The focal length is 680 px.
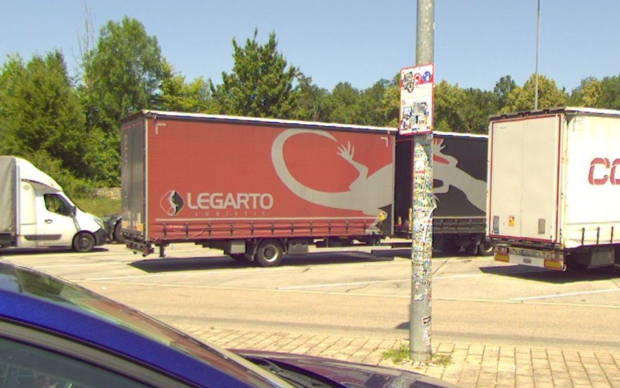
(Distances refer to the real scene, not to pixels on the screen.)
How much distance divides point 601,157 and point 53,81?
30.8 metres

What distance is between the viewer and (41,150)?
33455mm

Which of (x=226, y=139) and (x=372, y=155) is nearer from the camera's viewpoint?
(x=226, y=139)

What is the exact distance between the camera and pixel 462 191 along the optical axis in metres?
22.4

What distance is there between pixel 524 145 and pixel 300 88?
31990 millimetres

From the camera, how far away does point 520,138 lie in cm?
1668

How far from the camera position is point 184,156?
18.0m

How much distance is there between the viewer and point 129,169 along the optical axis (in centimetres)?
1820

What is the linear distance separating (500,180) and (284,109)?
2879 cm

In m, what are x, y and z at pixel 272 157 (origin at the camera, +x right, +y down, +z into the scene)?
(-1.04, -0.97, 19.14)

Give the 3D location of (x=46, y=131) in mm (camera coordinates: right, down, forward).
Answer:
(-14146, -3149, 37202)

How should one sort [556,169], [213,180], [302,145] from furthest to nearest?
[302,145] → [213,180] → [556,169]

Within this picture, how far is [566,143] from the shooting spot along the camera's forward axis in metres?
15.7

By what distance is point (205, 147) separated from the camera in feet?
59.8

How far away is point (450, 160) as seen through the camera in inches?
874

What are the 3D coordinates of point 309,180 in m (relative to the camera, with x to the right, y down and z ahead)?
(0.00, -0.35, 19.76)

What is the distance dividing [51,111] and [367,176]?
23580mm

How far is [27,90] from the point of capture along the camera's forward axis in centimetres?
3792

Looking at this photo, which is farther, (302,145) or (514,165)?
(302,145)

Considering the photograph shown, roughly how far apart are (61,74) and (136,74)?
749cm

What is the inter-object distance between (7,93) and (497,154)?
101 ft

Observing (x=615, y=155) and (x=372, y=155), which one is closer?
(x=615, y=155)

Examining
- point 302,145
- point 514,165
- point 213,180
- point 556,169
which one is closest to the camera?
point 556,169
